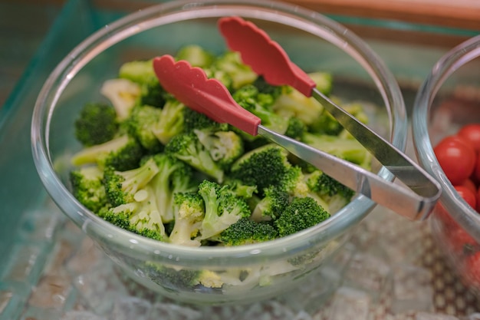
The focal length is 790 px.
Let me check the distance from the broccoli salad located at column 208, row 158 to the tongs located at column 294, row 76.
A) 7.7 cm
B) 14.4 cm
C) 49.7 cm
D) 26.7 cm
A
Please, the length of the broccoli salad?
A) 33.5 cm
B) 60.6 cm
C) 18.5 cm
C
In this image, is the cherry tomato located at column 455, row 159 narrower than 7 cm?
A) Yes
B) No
A
